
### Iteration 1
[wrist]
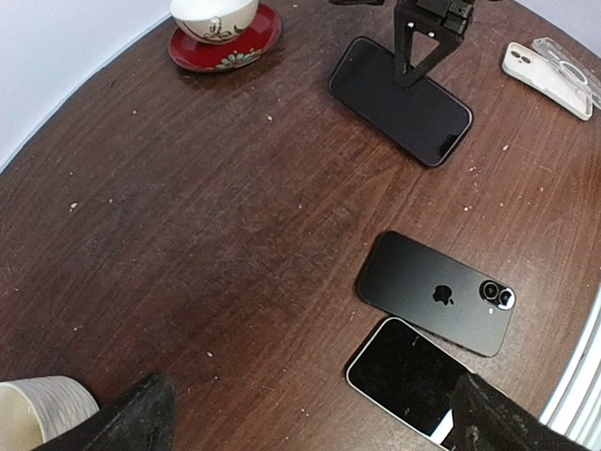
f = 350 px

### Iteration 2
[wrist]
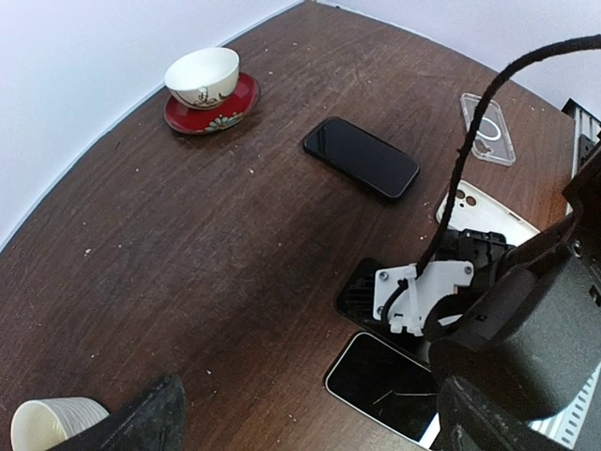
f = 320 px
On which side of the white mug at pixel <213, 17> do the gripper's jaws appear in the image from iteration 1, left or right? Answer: right
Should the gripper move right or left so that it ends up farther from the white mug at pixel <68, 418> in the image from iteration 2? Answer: right
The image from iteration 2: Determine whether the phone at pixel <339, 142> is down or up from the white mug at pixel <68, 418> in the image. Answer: up
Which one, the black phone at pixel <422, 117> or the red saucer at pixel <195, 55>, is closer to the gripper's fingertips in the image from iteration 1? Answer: the black phone
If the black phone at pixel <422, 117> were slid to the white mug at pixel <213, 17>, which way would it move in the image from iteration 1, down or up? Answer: up
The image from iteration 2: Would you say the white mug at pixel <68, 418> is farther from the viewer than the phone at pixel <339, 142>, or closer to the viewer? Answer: closer
